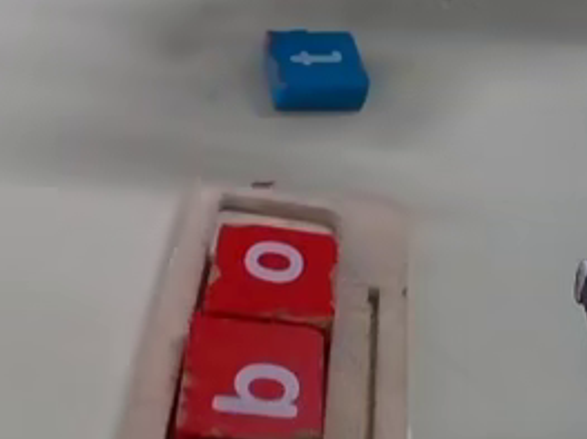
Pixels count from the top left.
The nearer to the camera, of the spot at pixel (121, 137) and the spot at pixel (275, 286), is the spot at pixel (275, 286).
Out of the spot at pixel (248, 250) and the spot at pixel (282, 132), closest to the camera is the spot at pixel (248, 250).
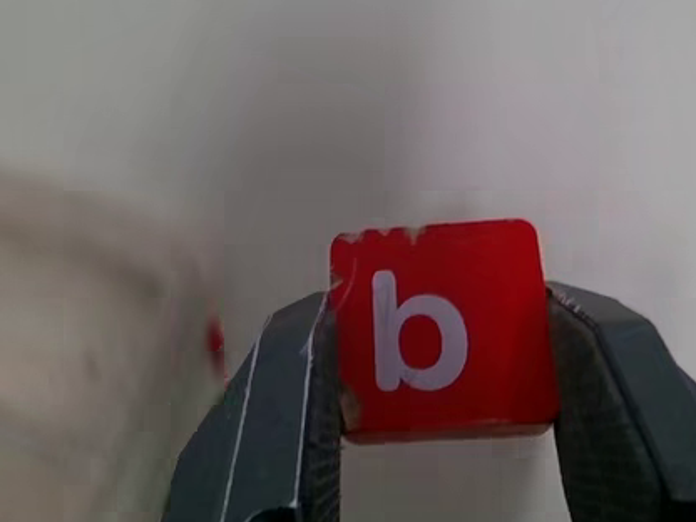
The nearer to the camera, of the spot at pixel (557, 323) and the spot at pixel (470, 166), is the spot at pixel (557, 323).
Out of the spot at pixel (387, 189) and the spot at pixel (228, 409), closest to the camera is the spot at pixel (228, 409).
